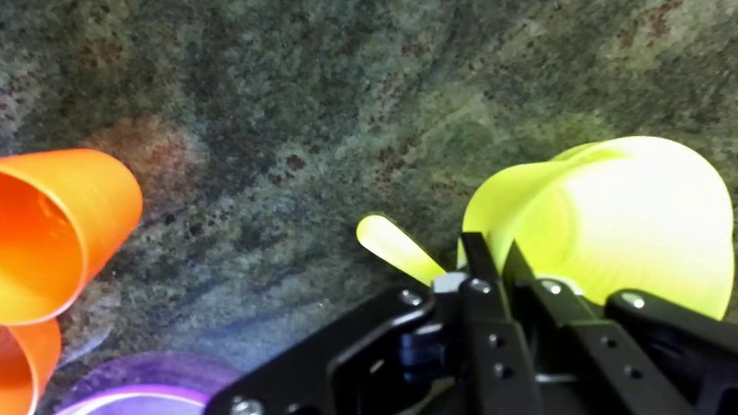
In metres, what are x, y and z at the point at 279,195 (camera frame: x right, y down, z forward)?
(-0.054, -0.007, 0.305)

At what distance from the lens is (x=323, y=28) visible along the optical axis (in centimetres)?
27.4

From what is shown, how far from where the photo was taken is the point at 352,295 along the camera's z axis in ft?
1.068

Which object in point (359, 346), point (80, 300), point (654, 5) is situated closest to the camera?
point (359, 346)

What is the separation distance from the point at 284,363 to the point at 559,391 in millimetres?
53

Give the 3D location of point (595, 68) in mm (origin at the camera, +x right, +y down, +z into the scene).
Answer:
(130, -80, 280)

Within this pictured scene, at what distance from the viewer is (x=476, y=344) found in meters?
0.095

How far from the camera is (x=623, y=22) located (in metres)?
0.272

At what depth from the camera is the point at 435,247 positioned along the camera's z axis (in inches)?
12.40

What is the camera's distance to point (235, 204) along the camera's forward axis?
30.6cm

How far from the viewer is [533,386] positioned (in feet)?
0.272

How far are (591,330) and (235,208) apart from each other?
0.244m

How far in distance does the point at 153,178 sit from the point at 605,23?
0.274m

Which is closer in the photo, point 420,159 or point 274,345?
point 420,159

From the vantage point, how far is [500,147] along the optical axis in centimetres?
29.5

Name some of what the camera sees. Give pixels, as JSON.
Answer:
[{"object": "cup", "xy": [635, 220]}]

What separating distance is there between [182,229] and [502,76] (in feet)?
0.696

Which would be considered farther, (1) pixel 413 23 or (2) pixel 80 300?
(2) pixel 80 300
